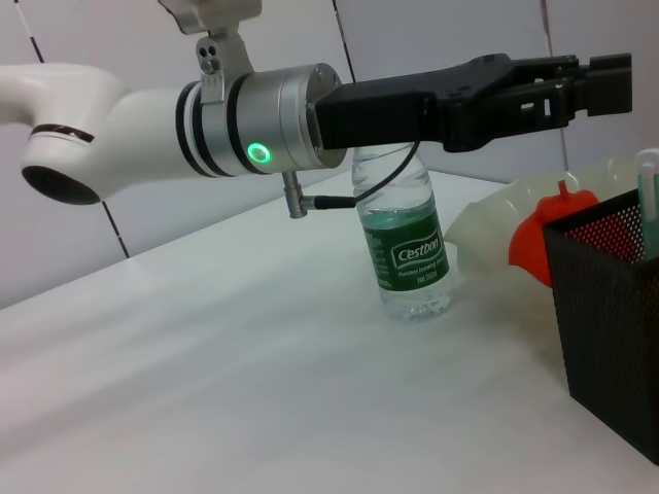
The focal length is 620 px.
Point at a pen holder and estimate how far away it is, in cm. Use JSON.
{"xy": [604, 283], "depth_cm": 29.0}
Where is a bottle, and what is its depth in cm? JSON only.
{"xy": [399, 218], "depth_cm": 46.0}
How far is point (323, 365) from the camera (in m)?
0.473
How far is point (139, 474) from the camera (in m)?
0.411
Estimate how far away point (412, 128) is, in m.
0.341
